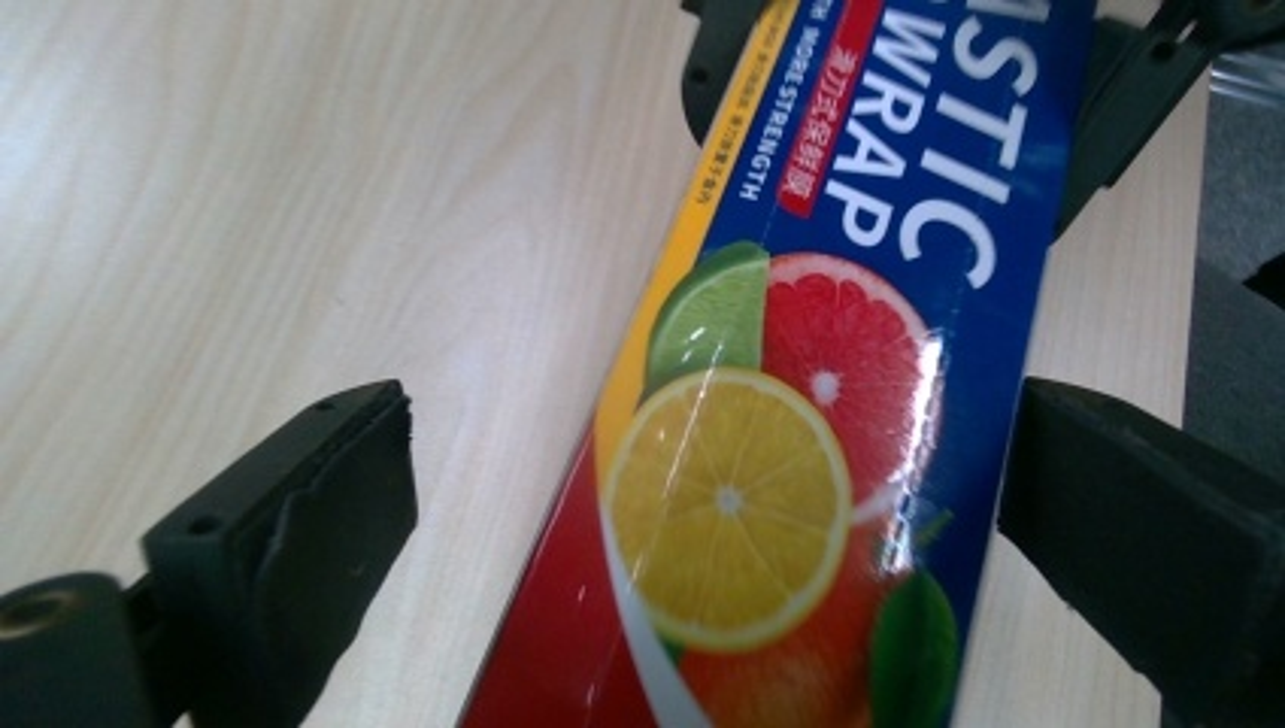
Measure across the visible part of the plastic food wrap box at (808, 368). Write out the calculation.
Real size ≈ 4.8 cm
Opposite edges: (632, 331), (1014, 413)
Size in pixels = √((1014 - 632)² + (413 - 331)²) = 391 px
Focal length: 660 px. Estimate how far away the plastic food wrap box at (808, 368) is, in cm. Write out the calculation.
Distance from the camera = focal length · real size / size in pixels = 660 · 4.8 / 391 = 8.1 cm
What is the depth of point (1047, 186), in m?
0.095
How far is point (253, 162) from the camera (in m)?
0.215
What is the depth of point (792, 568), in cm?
7.7
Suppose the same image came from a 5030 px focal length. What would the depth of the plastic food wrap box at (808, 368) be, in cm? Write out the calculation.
Distance from the camera = focal length · real size / size in pixels = 5030 · 4.8 / 391 = 61.7 cm
